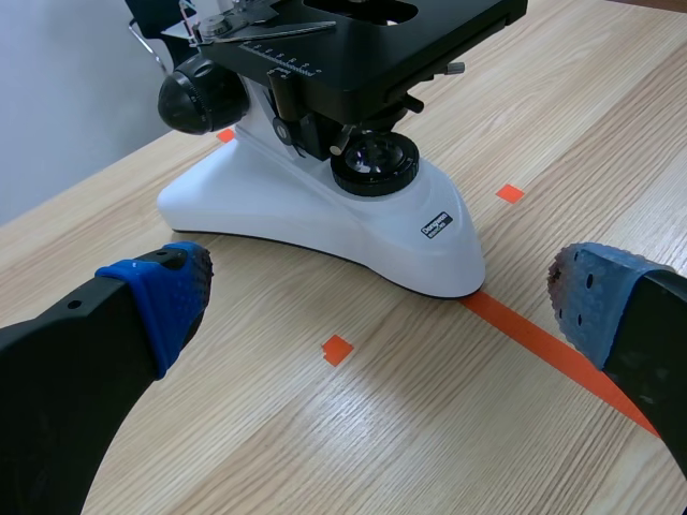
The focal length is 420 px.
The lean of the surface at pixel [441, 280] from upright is 19°.
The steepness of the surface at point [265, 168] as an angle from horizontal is 14°.
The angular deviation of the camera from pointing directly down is 41°.
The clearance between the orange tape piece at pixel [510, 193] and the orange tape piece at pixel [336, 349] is 197 mm.
